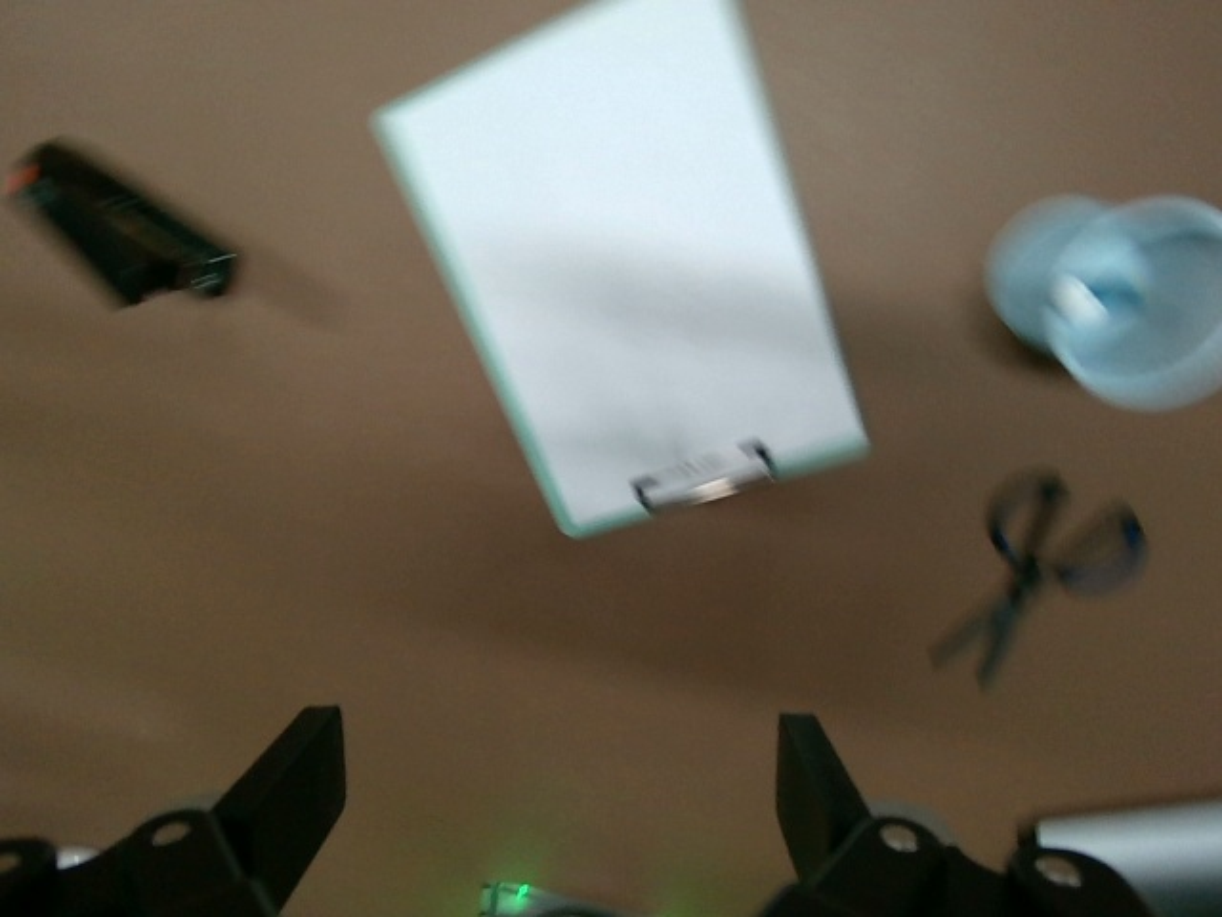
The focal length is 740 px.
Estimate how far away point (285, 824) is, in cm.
12.3
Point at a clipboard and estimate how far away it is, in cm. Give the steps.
Pixel: (592, 176)
Opposite edges: (458, 308), (797, 208)
Apparent size = sqrt((797 - 458)^2 + (308 - 208)^2) = 353 px
Real size ≈ 22.8 cm
Depth = focal length * real size / apparent size = 740 * 22.8 / 353 = 47.8 cm
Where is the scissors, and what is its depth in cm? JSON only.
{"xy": [1100, 554], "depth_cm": 49.4}
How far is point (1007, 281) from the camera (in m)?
0.43
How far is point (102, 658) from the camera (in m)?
0.66
